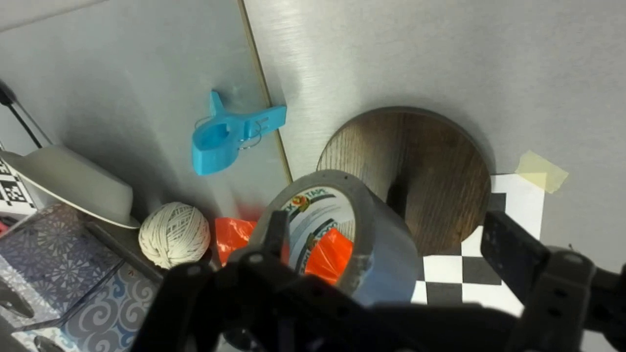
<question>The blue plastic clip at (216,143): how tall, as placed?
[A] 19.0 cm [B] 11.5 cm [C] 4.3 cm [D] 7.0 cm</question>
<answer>[B]</answer>
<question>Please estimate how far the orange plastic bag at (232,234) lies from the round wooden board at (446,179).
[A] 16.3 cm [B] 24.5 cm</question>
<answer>[B]</answer>
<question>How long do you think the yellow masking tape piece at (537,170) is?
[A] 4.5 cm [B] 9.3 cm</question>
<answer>[A]</answer>
